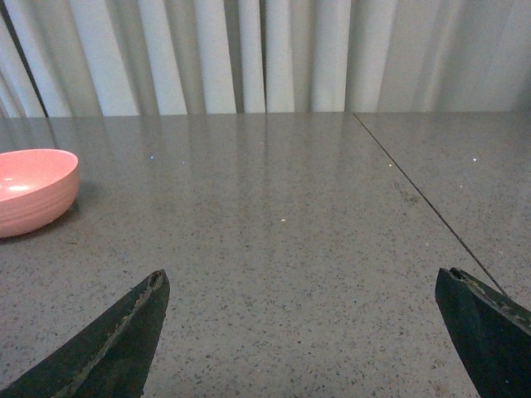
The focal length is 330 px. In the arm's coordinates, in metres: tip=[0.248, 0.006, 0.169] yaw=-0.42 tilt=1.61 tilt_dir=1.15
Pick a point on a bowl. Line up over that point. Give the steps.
Bowl: at (39, 178)
Where the gripper would land: below the picture
Error right in the picture ≈ -0.289 m
Error up in the picture ≈ 0.286 m
Picture right, in the arm's axes = (cos(yaw), sin(yaw)) = (cos(-0.42), sin(-0.42)) = (0.913, -0.408)
Picture up, in the arm's axes = (-sin(yaw), cos(yaw)) = (0.408, 0.913)
Move = error right * picture right + error up * picture up = -0.289 * (0.913, -0.408) + 0.286 * (0.408, 0.913) = (-0.147, 0.379) m
Goal = tip + move = (0.248, 0.006) + (-0.147, 0.379) = (0.101, 0.385) m
Distance to move = sqrt((-0.147)^2 + 0.379^2) = 0.407 m
Lined up before the move (within 0.02 m)? 0.407 >= 0.02, so no
